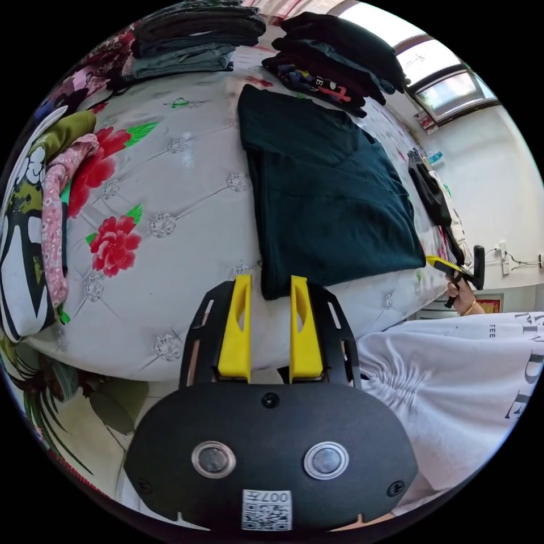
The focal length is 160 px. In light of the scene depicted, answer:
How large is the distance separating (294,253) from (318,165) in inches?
7.77

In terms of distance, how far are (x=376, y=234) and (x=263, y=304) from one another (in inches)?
11.47

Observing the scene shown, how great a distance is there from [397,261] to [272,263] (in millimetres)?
331

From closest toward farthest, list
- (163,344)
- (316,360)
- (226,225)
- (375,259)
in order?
(316,360), (163,344), (226,225), (375,259)

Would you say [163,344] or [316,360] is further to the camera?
[163,344]

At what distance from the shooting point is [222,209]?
0.204m

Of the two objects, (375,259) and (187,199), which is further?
(375,259)

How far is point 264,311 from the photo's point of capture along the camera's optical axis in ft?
0.682

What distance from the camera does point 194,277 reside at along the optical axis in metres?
0.182

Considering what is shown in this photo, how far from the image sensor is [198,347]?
69mm

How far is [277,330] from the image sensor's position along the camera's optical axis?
0.213 metres

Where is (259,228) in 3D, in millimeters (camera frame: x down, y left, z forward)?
(-68, 20, 215)

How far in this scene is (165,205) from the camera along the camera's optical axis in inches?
6.89

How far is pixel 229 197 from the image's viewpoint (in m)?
0.209

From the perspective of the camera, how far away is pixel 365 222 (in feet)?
0.963

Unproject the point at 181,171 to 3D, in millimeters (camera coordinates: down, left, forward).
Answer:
(-156, 139, 184)

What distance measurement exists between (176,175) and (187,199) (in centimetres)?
4.8

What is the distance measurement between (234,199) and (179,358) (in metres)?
0.229

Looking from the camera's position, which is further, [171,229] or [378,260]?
[378,260]

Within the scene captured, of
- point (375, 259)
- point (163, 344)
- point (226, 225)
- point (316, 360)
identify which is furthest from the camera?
point (375, 259)

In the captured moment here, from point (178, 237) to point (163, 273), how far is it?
5.1 centimetres

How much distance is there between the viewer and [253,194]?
222 millimetres

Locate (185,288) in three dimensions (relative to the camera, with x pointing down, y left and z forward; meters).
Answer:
(0.014, 0.108, 0.176)
